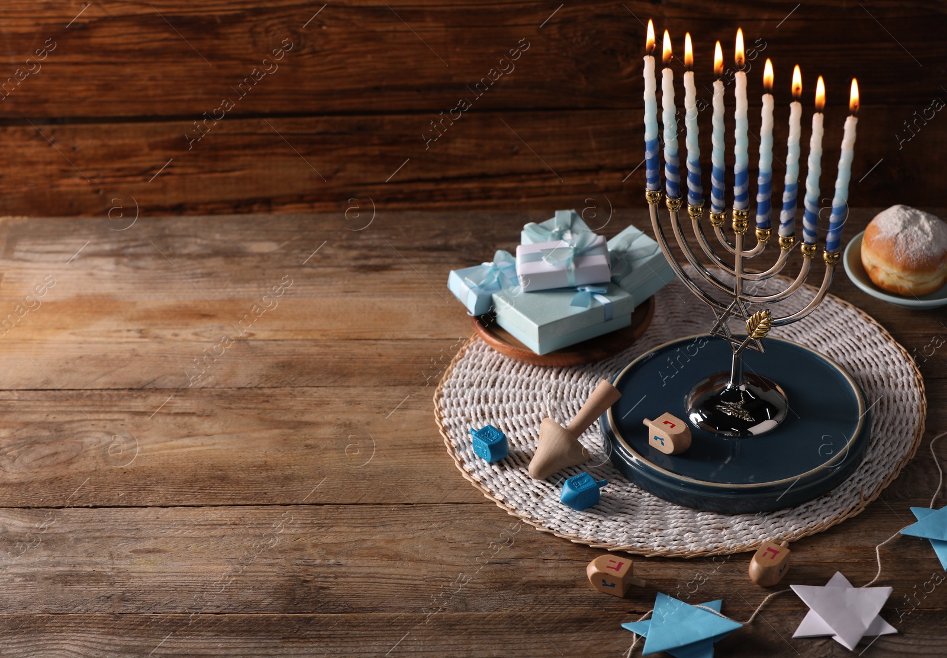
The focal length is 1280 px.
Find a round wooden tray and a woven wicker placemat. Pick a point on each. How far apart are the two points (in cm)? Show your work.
Round wooden tray: pixel (573, 350), depth ~ 113.1 cm
Woven wicker placemat: pixel (638, 509), depth ~ 98.4 cm
Offset in the image plane ~ 12.6 cm
Depth offset = 113.1 - 98.4 = 14.7 cm
Distance = sqrt(offset in the image plane**2 + depth offset**2) = sqrt(12.6**2 + 14.7**2) = 19.4 cm
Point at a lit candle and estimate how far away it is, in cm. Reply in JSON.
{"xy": [741, 132], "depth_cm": 91.5}
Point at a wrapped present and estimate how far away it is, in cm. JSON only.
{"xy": [563, 315], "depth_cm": 111.4}
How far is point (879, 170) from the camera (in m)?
1.492
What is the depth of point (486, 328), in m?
1.161
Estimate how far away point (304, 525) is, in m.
0.998
